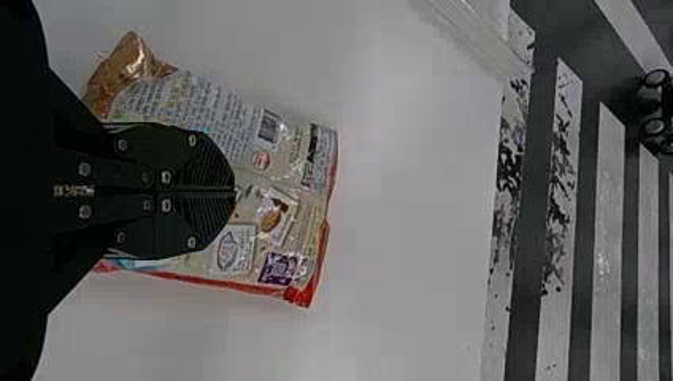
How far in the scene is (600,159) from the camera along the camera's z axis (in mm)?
2714

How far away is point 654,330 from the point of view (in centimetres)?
311.0

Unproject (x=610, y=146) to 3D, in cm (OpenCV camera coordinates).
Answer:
(223.8, -35.2, 284.8)

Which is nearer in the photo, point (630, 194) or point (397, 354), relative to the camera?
point (397, 354)

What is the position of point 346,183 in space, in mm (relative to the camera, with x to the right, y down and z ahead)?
(5, -6, 376)

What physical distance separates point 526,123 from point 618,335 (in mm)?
1937

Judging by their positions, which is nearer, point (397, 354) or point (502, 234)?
point (397, 354)

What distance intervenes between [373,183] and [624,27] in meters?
4.191

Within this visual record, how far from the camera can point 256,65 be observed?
32.7cm

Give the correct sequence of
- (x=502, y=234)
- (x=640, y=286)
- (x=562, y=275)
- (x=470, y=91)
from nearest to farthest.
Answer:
(x=470, y=91)
(x=502, y=234)
(x=562, y=275)
(x=640, y=286)

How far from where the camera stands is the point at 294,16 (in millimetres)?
355

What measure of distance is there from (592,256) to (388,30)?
2813 millimetres

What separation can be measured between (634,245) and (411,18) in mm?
3608

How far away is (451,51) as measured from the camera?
0.498 m

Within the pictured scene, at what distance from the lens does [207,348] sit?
0.280 m

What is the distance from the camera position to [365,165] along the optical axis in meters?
0.392

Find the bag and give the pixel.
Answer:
(305, 218)

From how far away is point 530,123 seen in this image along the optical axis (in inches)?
83.55
